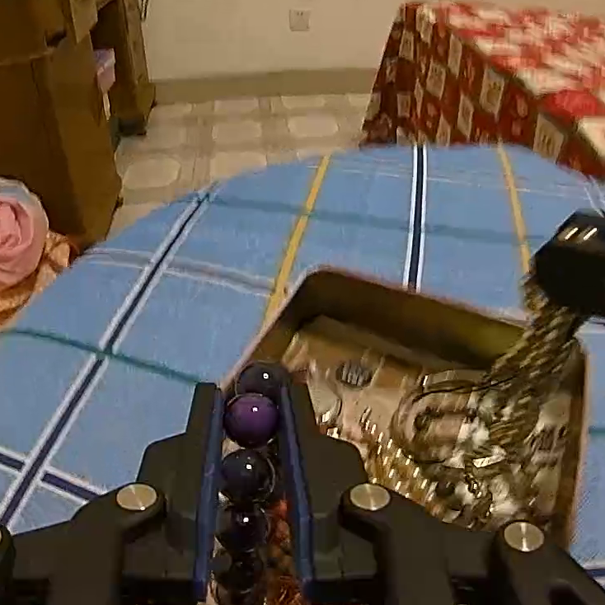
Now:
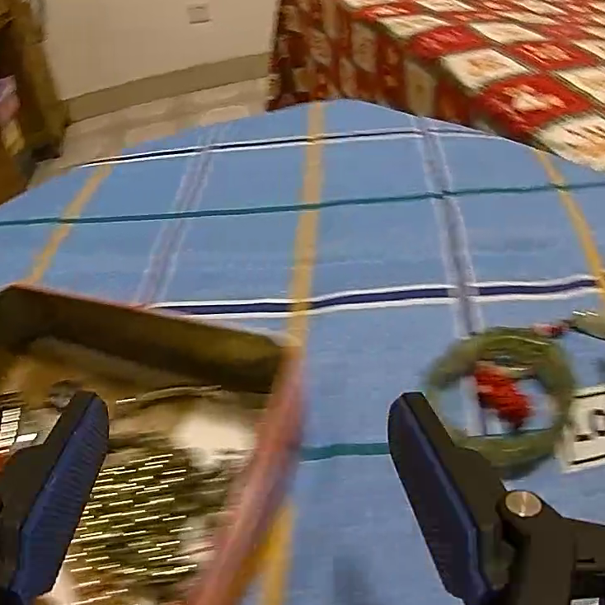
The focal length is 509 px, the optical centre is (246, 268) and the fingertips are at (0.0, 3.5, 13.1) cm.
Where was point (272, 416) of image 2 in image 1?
[582, 403]
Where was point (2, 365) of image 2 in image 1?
[287, 340]
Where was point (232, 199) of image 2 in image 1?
[456, 222]
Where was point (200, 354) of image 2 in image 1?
[479, 347]
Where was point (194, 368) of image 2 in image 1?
[467, 358]
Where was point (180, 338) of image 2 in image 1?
[469, 332]
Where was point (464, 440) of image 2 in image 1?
out of view
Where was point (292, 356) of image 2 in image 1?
[585, 356]
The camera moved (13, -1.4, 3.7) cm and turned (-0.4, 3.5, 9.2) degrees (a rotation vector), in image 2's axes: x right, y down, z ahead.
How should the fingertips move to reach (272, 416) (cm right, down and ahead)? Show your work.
Same point in image 1: (582, 403)
Lens distortion: too large to triangulate
Depth by eye ≈ 14.6 cm
Right of the camera ≈ 0.8 cm
Down from the camera ≈ 4.4 cm
Offset = (right, down, depth) - fingertips = (0.8, 4.4, 14.6) - (0.0, 3.5, 13.1) = (0.8, 0.9, 1.5) cm
Between the fingers? maybe
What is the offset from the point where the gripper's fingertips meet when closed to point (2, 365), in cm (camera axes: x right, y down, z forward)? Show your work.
Same point in image 1: (287, 340)
Lens distortion: too large to triangulate
Depth by eye ≈ 22.6 cm
Right of the camera ≈ -12.0 cm
Down from the camera ≈ 4.8 cm
Offset = (right, down, depth) - fingertips = (-12.0, 4.8, 22.6) - (0.0, 3.5, 13.1) = (-12.0, 1.3, 9.5) cm
Between the fingers? no
